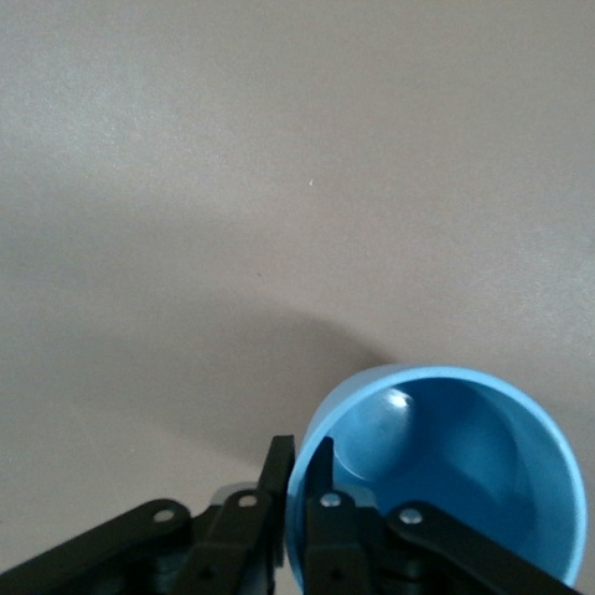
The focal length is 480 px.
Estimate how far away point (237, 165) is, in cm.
21.7
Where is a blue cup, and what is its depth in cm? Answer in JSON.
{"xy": [444, 436], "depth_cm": 19.8}
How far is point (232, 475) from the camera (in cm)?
23.0
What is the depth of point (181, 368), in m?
0.226
